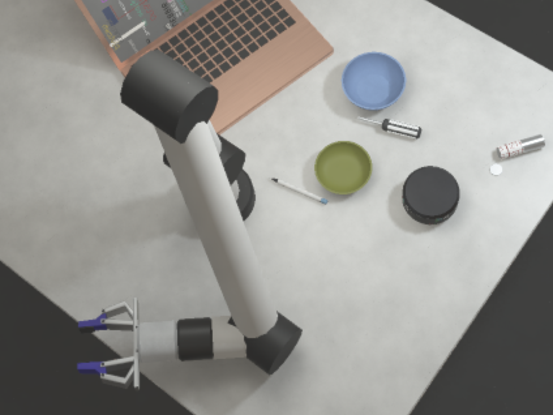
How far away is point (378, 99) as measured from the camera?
1.434 metres

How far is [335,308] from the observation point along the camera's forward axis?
1.334m

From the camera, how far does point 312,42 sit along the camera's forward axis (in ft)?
4.826

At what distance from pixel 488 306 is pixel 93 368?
3.200ft

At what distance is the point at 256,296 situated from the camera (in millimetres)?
1211

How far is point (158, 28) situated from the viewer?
58.37 inches

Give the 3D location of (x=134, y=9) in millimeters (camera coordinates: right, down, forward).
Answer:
(-229, -320, 1442)

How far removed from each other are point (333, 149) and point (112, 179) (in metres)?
0.355

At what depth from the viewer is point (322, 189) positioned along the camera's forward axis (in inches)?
55.01

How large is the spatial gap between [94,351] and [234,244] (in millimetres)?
926

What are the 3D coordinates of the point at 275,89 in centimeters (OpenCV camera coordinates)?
(-0.1, -19.1, 144.9)

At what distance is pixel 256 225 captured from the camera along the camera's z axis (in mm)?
1389

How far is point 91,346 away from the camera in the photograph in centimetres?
197.7
